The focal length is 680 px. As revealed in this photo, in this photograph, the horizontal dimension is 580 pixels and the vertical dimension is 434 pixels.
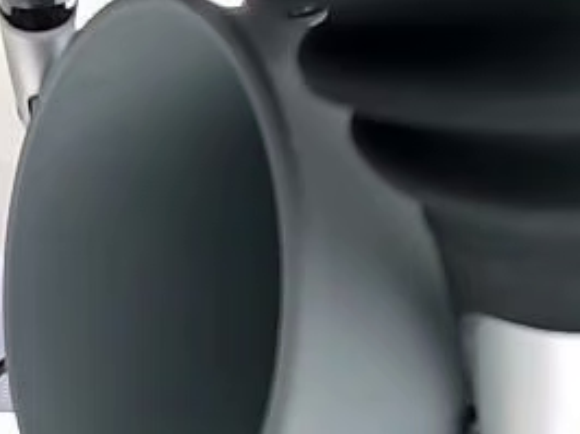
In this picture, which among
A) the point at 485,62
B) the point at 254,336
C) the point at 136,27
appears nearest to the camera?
the point at 485,62

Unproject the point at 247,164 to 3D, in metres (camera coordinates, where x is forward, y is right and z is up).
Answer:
(0.121, -0.008, 0.009)

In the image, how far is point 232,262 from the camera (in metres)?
0.130

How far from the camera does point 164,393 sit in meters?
0.124

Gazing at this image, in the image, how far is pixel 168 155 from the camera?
120 millimetres

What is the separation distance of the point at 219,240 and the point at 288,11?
0.064 metres

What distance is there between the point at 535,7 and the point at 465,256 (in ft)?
0.089

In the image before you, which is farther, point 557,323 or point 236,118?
point 236,118

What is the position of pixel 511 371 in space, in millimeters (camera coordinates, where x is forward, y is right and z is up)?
(79, 23, -17)

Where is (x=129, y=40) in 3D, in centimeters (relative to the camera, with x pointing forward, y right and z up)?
(10.3, -2.4, 2.7)

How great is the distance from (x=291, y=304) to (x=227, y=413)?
2.20 inches

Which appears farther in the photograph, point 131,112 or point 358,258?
point 131,112

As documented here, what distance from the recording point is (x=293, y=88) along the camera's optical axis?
74mm

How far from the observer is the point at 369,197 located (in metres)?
0.078

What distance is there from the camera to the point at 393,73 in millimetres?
62

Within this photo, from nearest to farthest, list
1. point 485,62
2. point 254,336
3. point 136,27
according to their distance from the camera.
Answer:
point 485,62 → point 136,27 → point 254,336

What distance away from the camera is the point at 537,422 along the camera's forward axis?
0.081 metres

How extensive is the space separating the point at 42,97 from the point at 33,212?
0.072ft

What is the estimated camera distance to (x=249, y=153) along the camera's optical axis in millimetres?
119

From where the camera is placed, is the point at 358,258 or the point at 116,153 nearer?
the point at 358,258

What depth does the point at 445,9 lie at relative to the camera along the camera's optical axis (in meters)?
0.057

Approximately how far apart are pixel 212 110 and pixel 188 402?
0.053m
